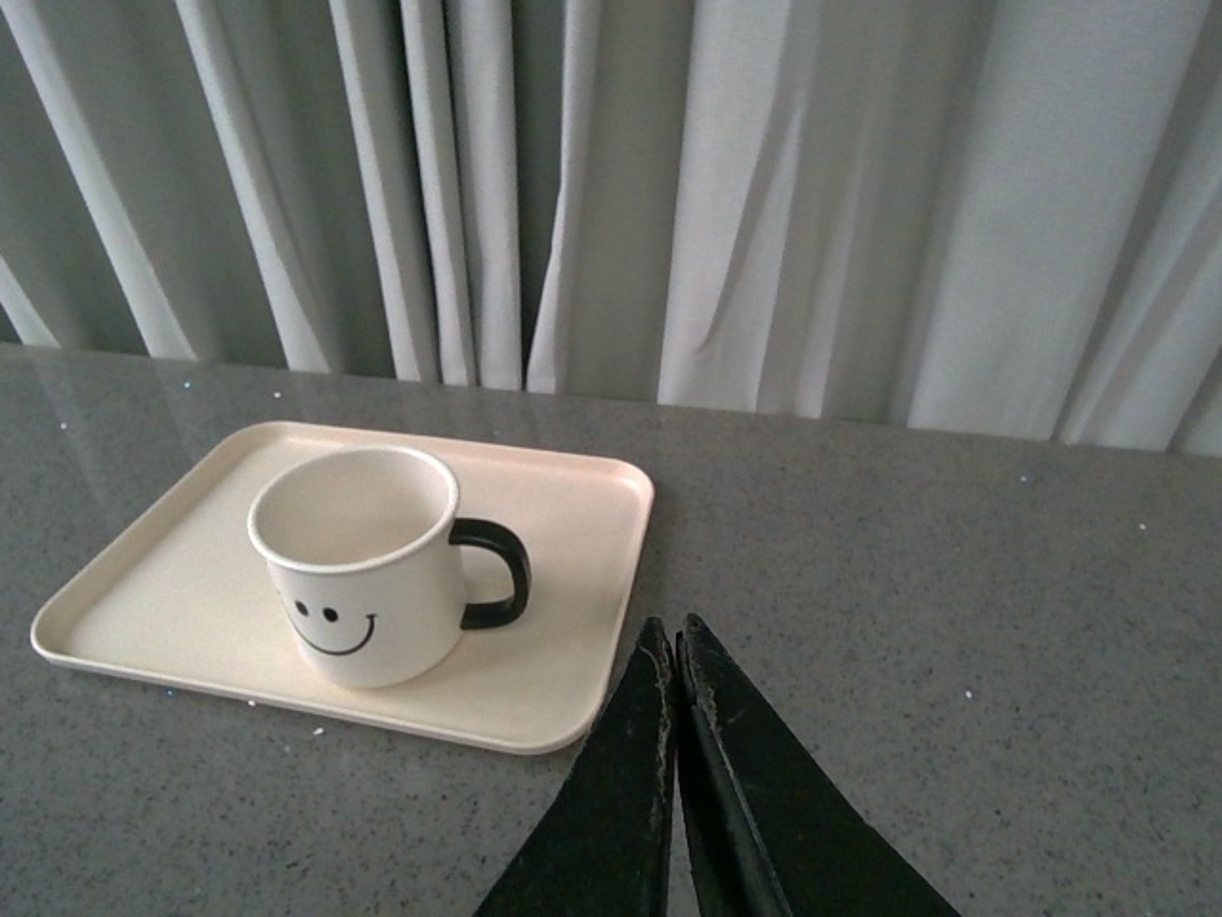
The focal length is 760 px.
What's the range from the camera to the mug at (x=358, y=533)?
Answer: Approx. 15.0 in.
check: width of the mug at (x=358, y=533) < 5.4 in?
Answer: Yes.
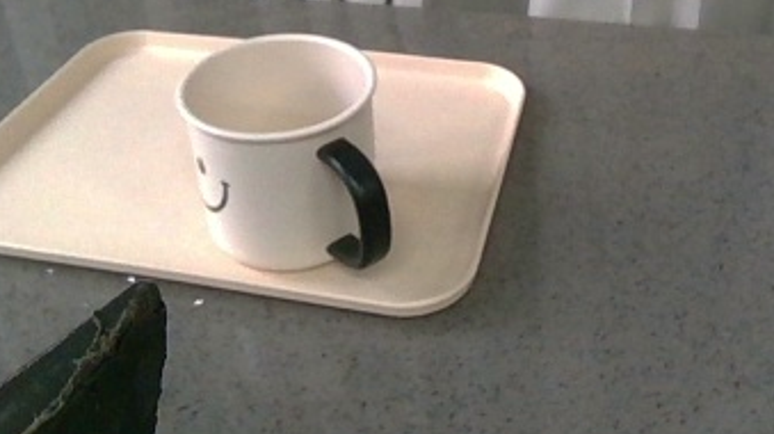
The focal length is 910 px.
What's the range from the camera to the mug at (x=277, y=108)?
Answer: Approx. 18.9 in.
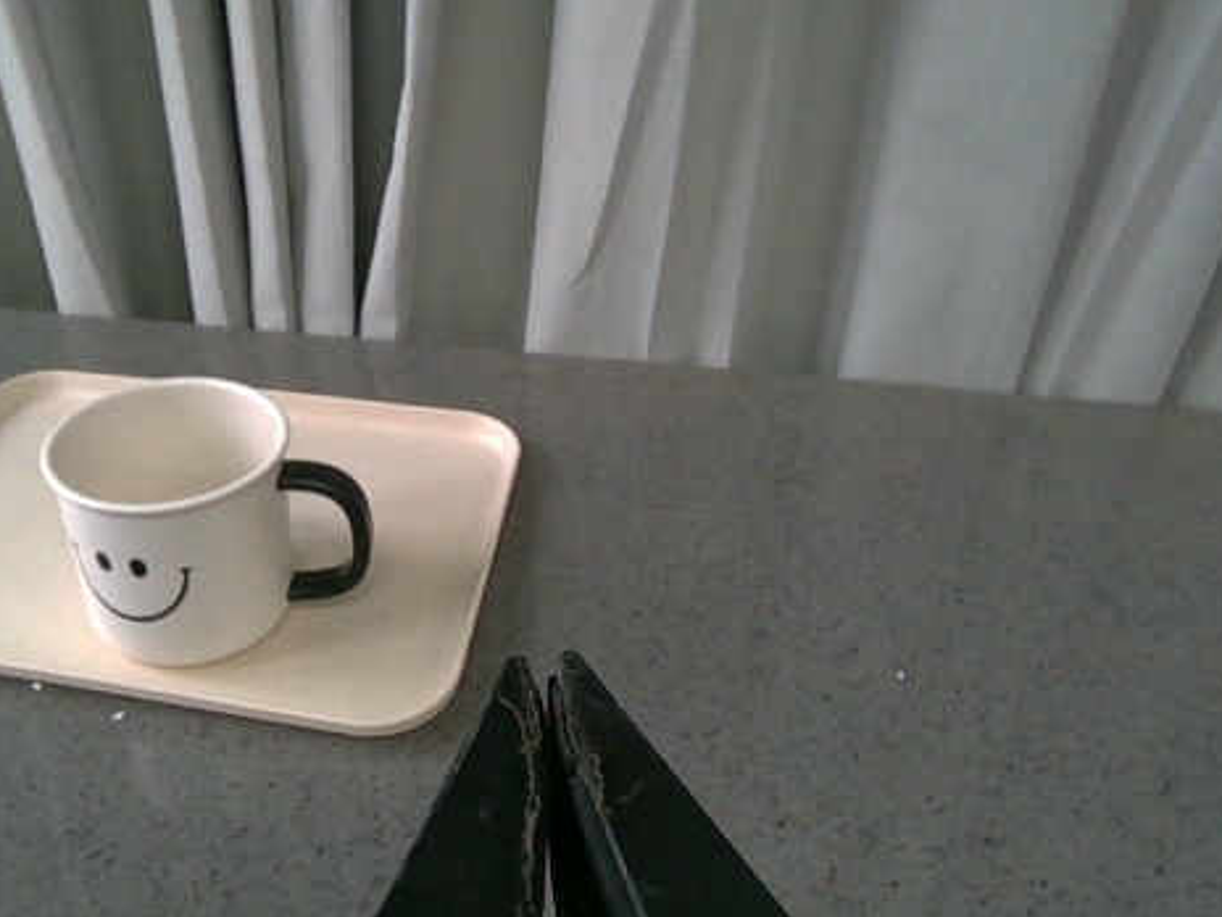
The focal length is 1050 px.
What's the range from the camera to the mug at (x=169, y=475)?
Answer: Approx. 17.4 in.
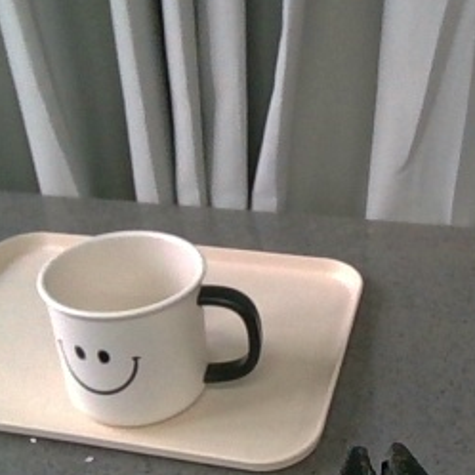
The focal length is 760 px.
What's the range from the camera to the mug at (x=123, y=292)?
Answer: Approx. 18.5 in.
